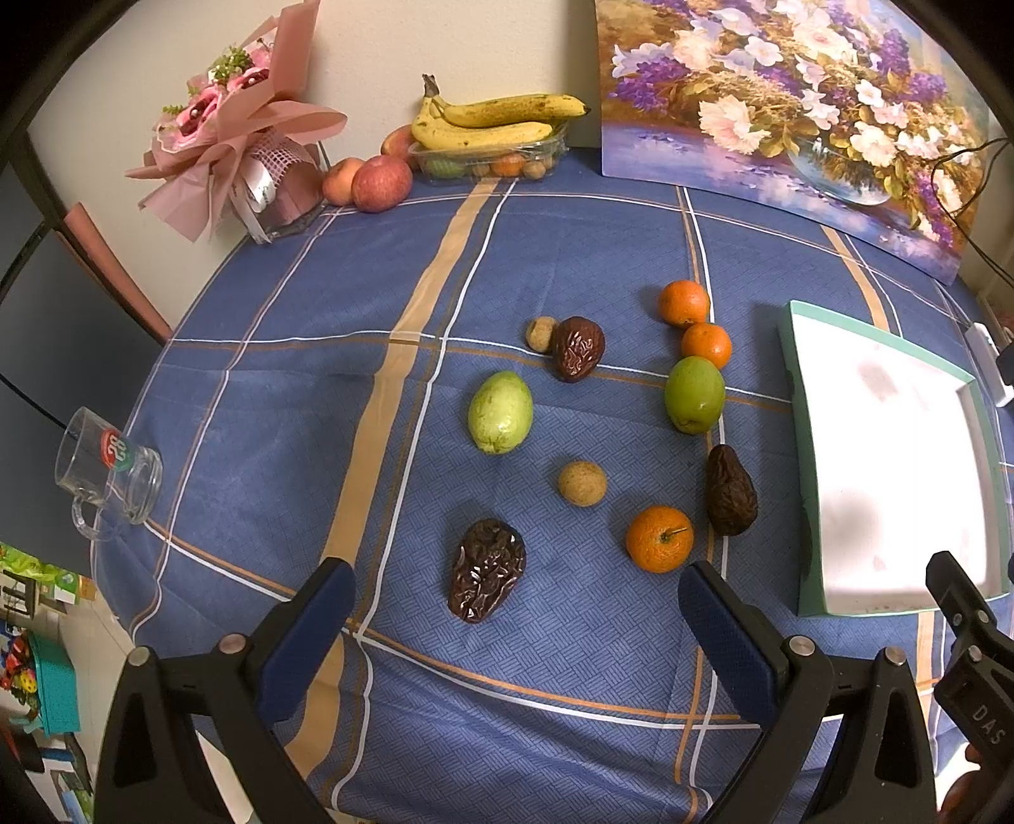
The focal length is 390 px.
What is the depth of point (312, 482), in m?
0.248
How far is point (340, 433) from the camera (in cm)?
26.1
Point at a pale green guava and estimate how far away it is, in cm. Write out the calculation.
Position in the image: (499, 412)
Edge pixels: (500, 371), (500, 454)
Size in the image = 454 - 371 = 83 px
True size ≈ 4.9 cm
Depth = focal length × true size / size in the image = 390 × 4.9 / 83 = 23.0 cm
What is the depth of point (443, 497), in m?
0.233
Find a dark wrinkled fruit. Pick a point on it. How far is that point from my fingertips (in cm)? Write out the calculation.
Where the fingertips would meet: pixel (512, 547), depth ≈ 13.1 cm
Dark wrinkled fruit: pixel (487, 569), depth ≈ 18.9 cm
Forward = object depth - fingertip depth = 18.9 - 13.1 = 5.8 cm
Right of the fingertips ≈ -1.3 cm
Down from the fingertips ≈ 2.7 cm
Distance = √(forward² + right² + down²) = √(5.8² + (-1.3)² + 2.7²) = 6.5 cm
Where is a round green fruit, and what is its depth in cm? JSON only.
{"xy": [694, 393], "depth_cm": 20.7}
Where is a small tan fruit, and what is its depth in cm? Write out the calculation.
Position in the image: (582, 483)
Edge pixels: (557, 484), (607, 484)
Size in the image = 607 - 557 = 50 px
True size ≈ 2.8 cm
Depth = focal length × true size / size in the image = 390 × 2.8 / 50 = 21.8 cm
